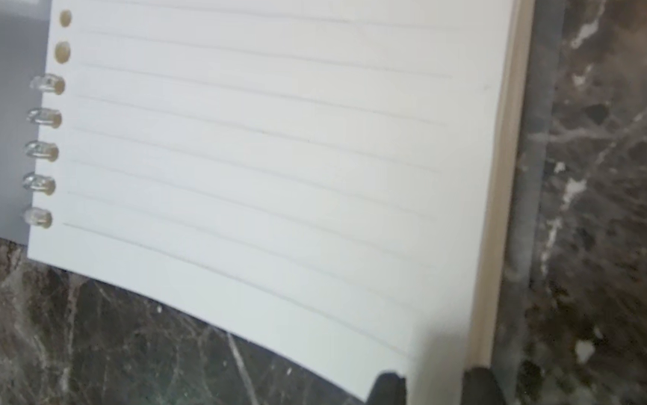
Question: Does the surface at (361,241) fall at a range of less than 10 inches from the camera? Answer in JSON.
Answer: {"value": true}

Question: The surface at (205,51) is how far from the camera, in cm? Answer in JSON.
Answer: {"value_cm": 14.0}

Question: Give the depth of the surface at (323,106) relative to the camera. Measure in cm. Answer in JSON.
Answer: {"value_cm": 12.0}

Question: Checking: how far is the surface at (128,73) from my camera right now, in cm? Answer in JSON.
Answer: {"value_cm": 15.9}

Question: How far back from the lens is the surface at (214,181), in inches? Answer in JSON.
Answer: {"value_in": 5.7}

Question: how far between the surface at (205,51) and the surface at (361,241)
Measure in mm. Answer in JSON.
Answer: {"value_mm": 65}

